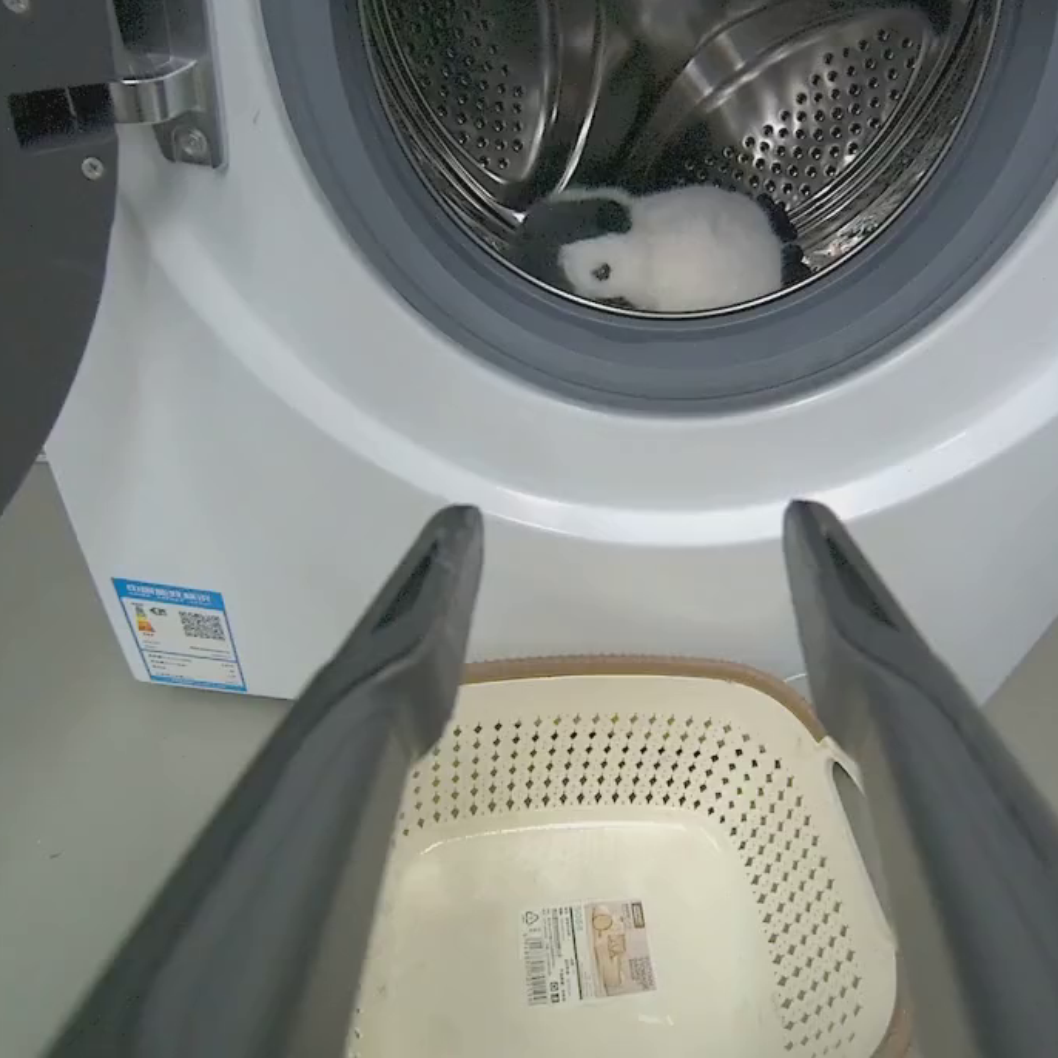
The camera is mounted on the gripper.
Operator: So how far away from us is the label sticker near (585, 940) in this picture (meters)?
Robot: approximately 0.479m
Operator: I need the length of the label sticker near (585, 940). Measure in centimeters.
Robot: approximately 7.9cm
